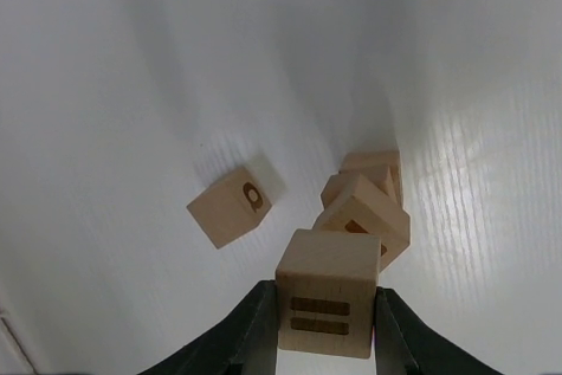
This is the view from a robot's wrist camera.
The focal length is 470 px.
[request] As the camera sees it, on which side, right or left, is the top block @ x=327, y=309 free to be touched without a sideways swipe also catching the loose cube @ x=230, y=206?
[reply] Right
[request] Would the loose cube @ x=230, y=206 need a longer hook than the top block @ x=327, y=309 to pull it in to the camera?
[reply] Yes
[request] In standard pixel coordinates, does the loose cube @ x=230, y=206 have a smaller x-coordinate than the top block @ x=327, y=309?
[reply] Yes
